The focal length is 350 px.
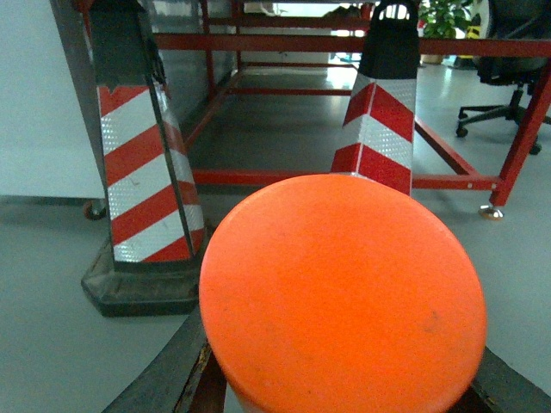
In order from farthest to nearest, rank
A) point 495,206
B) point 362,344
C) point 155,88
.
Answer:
point 495,206, point 155,88, point 362,344

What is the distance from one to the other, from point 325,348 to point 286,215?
25 mm

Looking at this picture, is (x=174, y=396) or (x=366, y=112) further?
(x=366, y=112)

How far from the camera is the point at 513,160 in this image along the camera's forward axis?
1120 mm

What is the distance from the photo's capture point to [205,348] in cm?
7.0

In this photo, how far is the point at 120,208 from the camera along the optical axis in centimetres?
77.8

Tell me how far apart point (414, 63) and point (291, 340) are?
0.79 m

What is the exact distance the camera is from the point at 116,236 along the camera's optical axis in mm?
808

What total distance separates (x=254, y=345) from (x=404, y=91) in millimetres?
780

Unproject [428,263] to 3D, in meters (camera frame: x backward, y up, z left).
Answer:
(-0.063, -0.009, -0.027)

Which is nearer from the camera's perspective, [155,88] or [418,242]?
[418,242]

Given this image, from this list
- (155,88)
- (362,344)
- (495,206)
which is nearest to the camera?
(362,344)

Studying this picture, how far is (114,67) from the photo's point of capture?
0.66 metres

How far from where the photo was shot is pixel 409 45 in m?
0.70

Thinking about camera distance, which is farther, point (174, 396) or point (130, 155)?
point (130, 155)

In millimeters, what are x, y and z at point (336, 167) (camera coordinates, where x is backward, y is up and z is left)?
(-898, 124, -139)

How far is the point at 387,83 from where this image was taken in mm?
724

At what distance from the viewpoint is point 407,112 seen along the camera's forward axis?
29.78 inches

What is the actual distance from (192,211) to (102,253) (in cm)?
29.2

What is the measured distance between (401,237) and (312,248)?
1.7cm

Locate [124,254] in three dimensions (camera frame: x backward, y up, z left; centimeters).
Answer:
(-82.7, -9.3, 37.5)

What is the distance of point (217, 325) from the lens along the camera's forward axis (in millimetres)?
62

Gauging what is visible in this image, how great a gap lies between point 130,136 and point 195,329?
72.7 centimetres
